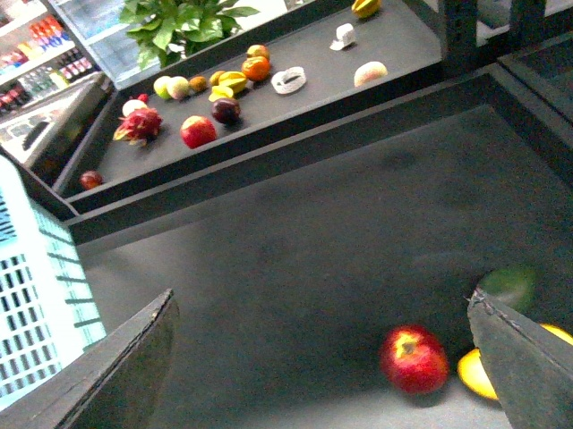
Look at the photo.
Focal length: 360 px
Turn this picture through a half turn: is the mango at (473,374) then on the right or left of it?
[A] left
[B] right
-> A
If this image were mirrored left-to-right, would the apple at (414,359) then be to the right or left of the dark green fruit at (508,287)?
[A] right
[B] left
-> A
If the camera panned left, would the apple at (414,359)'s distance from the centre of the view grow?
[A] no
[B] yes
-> B
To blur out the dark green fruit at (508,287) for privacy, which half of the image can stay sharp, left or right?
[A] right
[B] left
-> B
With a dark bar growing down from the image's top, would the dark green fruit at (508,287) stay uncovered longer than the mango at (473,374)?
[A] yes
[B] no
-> B
